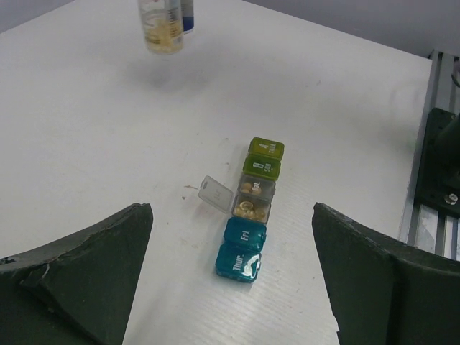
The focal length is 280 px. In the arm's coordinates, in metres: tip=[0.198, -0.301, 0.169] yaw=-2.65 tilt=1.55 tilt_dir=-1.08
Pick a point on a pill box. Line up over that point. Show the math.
Pill box: pixel (237, 262)
Spot straight below the gripper: (219, 291)
Offset right in the image ≈ 0.014 m
Offset up in the image ≈ 0.020 m
Image right, in the arm's axes = (cos(yaw), sin(yaw)) = (cos(-2.65), sin(-2.65)) = (-0.882, -0.472)
Image up, in the arm's axes = (-sin(yaw), cos(yaw)) = (0.472, -0.882)
Move = offset right × image right + offset up × image up = 0.014 × (-0.882, -0.472) + 0.020 × (0.472, -0.882) = (-0.003, -0.024) m
Goal = tip + move = (0.198, -0.301) + (-0.003, -0.024) = (0.195, -0.325) m
Distance to move = √((-0.003)² + (-0.024)²) = 0.024 m
Lined up to begin with (within 0.02 m)? 0.024 ≥ 0.02, so no
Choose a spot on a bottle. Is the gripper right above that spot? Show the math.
Bottle: pixel (160, 14)
Spot straight below the gripper: (219, 291)
Offset right in the image ≈ -0.087 m
Offset up in the image ≈ 0.291 m
Image right, in the arm's axes = (cos(yaw), sin(yaw)) = (cos(-2.65), sin(-2.65)) = (-0.882, -0.472)
Image up, in the arm's axes = (-sin(yaw), cos(yaw)) = (0.472, -0.882)
Move = offset right × image right + offset up × image up = -0.087 × (-0.882, -0.472) + 0.291 × (0.472, -0.882) = (0.214, -0.216) m
Goal = tip + move = (0.198, -0.301) + (0.214, -0.216) = (0.412, -0.517) m
Distance to move = √(0.214² + (-0.216)²) = 0.304 m
Lined up (within 0.02 m)? 0.304 ≥ 0.02, so no
